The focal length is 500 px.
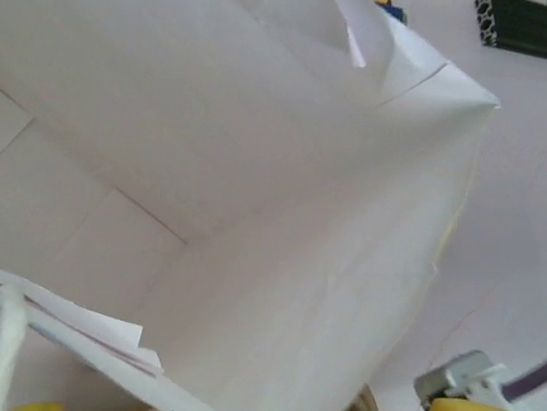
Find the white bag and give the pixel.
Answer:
(252, 190)

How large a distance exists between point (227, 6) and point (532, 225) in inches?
20.43

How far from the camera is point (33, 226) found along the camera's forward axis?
1.056 feet

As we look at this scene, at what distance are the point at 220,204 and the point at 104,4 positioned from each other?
0.12 m

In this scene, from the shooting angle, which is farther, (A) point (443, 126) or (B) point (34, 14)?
(B) point (34, 14)

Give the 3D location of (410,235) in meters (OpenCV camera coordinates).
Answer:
(0.039, 0.009, 0.144)

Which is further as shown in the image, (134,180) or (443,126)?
(134,180)

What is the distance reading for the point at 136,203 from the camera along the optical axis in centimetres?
36.0

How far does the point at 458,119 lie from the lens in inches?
5.86

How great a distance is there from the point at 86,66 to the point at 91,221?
0.12 m

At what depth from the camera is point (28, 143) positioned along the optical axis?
0.33 metres

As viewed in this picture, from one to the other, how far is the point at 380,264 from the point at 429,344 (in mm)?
359

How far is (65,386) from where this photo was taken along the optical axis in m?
0.31

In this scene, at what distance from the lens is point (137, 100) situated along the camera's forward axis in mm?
253

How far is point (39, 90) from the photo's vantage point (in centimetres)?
30.4

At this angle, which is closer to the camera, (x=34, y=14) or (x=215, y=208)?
(x=34, y=14)

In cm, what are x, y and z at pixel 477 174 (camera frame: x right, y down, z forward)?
(21.9, -3.2, 55.3)

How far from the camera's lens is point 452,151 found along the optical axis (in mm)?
148
